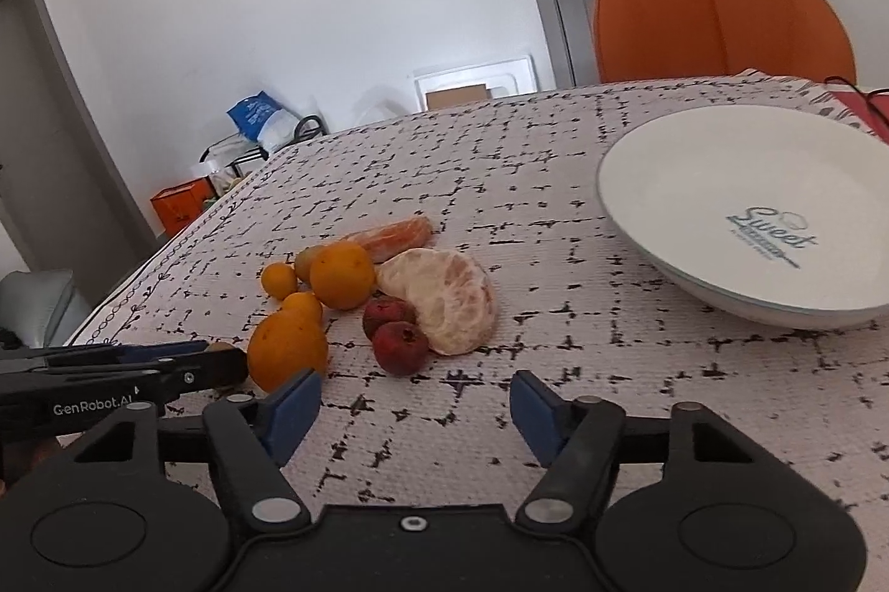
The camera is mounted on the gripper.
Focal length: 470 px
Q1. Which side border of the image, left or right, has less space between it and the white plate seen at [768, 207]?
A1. right

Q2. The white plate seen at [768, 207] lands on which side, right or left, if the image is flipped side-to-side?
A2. left

